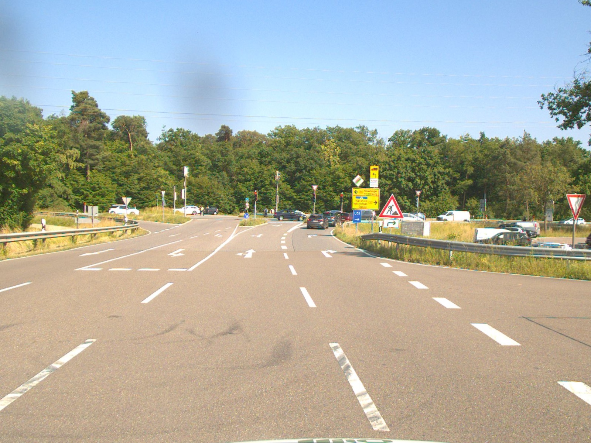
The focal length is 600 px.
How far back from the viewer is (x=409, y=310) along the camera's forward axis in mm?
9989

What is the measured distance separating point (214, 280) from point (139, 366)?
797 centimetres

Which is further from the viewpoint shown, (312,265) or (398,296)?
(312,265)

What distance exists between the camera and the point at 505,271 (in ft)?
56.0

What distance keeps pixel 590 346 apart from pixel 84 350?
236 inches

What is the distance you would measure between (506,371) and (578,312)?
15.2 feet

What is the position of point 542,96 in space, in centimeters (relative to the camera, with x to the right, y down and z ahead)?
(854, -412, 2034)

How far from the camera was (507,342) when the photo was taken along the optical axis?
7432 mm

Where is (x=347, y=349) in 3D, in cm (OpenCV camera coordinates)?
(61, 143, 696)

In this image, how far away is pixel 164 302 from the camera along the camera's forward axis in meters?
10.6

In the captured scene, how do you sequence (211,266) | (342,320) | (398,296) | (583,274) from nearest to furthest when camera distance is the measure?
(342,320) < (398,296) < (583,274) < (211,266)

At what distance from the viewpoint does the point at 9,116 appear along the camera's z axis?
4093 centimetres

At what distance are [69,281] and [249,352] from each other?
863 cm

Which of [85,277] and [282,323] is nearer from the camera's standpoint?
[282,323]

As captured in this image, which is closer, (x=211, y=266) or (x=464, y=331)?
(x=464, y=331)

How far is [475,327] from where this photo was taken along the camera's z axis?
27.5ft

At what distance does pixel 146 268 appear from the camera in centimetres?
1744

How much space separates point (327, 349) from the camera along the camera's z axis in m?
6.89

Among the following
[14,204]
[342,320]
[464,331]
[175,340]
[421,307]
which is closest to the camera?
[175,340]

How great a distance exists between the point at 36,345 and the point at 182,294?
179 inches

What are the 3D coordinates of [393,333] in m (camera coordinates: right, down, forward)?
(1.33, 1.44, 8.04)

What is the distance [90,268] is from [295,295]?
7.86 m

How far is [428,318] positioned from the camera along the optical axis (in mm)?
9153
